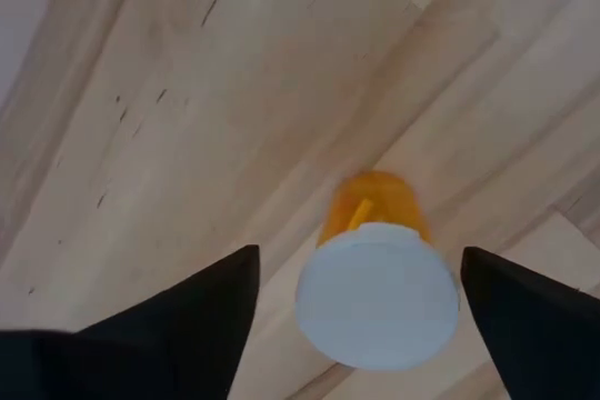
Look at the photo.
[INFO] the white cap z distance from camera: 3.6 in
